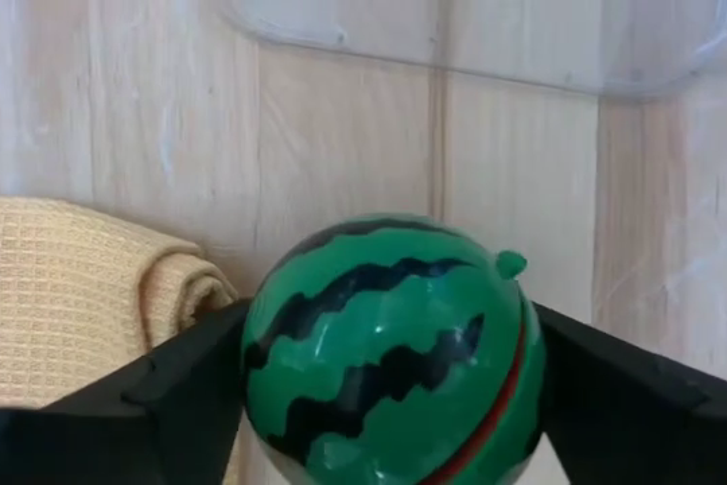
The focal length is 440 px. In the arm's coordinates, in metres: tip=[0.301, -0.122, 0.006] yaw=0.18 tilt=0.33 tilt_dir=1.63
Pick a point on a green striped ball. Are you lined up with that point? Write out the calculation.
Green striped ball: pixel (389, 342)
Where the gripper would land: (389, 322)
Gap right in the image ≈ -0.005 m
Gap up in the image ≈ 0.005 m, ignoring height (the point only appears below the landing spot because of the viewpoint)
Image right, in the arm's axes = (cos(yaw), sin(yaw)) = (cos(0.18), sin(0.18)) = (0.984, 0.179)
Image up, in the arm's axes = (-sin(yaw), cos(yaw)) = (-0.179, 0.984)
Move = gap right * image right + gap up * image up = -0.005 * (0.984, 0.179) + 0.005 * (-0.179, 0.984) = (-0.006, 0.004) m
Goal = tip + move = (0.301, -0.122) + (-0.006, 0.004) = (0.295, -0.118) m
Length of the move = sqrt((-0.006)^2 + 0.004^2) = 0.007 m
Lined up (within 0.02 m)? 0.007 < 0.02, so yes
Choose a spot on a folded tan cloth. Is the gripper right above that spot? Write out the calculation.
Folded tan cloth: pixel (38, 297)
Where the gripper would land: (389, 322)
Gap right in the image ≈ -0.087 m
Gap up in the image ≈ 0.008 m
Image right, in the arm's axes = (cos(yaw), sin(yaw)) = (cos(0.18), sin(0.18)) = (0.984, 0.179)
Image up, in the arm's axes = (-sin(yaw), cos(yaw)) = (-0.179, 0.984)
Move = gap right * image right + gap up * image up = -0.087 * (0.984, 0.179) + 0.008 * (-0.179, 0.984) = (-0.087, -0.008) m
Goal = tip + move = (0.301, -0.122) + (-0.087, -0.008) = (0.214, -0.130) m
Length of the move = sqrt((-0.087)^2 + (-0.008)^2) = 0.087 m
Lined up (within 0.02 m)? 0.087 >= 0.02, so no
